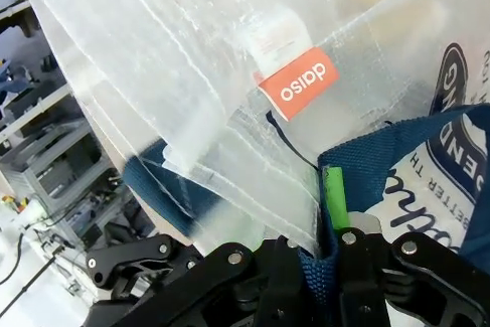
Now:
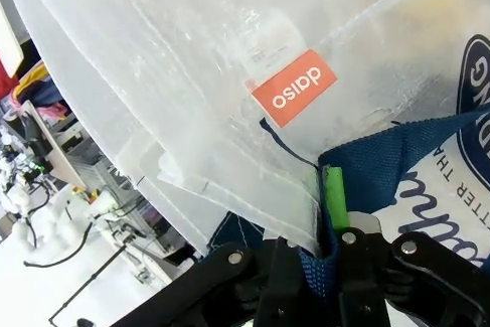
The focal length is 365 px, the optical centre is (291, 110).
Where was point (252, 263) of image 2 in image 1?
on the gripper
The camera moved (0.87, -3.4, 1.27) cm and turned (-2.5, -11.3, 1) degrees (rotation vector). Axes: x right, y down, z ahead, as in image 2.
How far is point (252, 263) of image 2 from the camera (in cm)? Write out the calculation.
In image 1: it moves with the camera, so can't triangulate
Depth by eye ~ 9.4 cm
